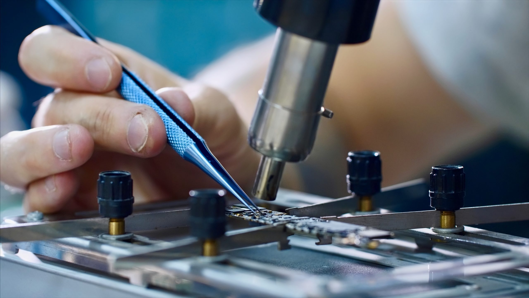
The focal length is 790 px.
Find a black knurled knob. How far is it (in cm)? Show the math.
Position in the image: (207, 213)
Endpoints: (207, 189), (208, 238)
Size in pixels = √((208 - 207)² + (238 - 189)²) = 49 px
Real size ≈ 1.3 cm
Distance = focal length × real size / size in pixels = 790 × 1.3 / 49 = 21.0 cm
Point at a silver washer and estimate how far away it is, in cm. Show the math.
Position in the image: (449, 229)
Endpoints: (431, 230), (464, 228)
Size in pixels = √((464 - 431)² + (230 - 228)²) = 33 px
Real size ≈ 1.1 cm
Distance = focal length × real size / size in pixels = 790 × 1.1 / 33 = 26.3 cm
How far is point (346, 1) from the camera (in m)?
0.209
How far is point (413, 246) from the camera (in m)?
0.251
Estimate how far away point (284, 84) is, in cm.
21.9
